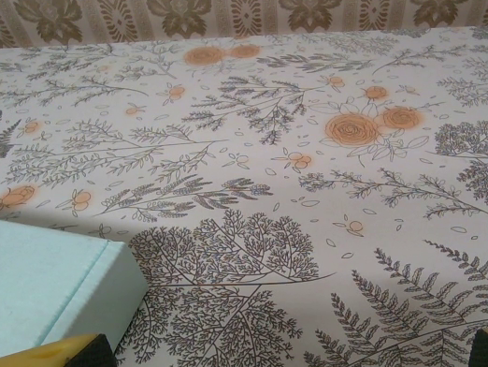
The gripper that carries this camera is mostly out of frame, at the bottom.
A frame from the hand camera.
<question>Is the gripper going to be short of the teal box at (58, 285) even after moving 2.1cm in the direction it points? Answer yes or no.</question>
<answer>Yes</answer>
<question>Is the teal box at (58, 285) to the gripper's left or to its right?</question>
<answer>Left</answer>
